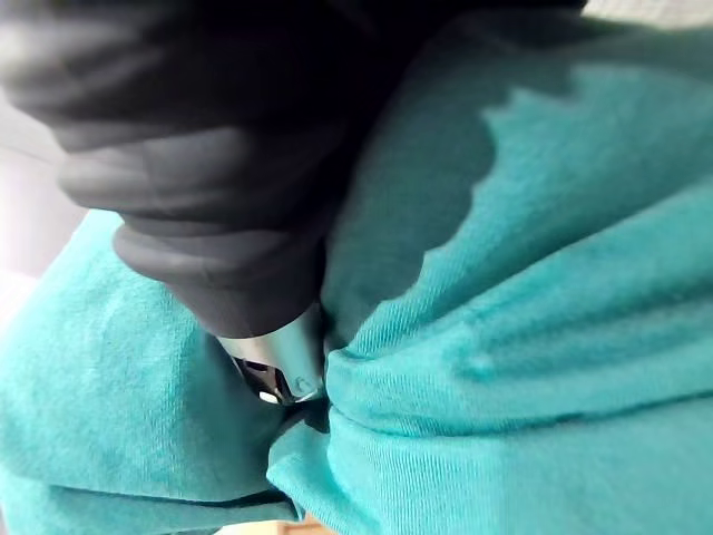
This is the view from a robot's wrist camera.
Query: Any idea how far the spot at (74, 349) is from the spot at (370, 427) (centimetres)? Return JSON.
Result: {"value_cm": 7.0}
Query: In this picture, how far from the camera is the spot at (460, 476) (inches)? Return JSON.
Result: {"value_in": 2.5}
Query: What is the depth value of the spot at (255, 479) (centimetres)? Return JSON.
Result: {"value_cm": 9.4}
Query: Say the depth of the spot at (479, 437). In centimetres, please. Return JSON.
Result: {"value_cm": 6.4}
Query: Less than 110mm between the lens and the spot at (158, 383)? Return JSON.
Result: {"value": true}
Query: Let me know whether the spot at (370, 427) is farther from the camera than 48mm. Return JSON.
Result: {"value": true}
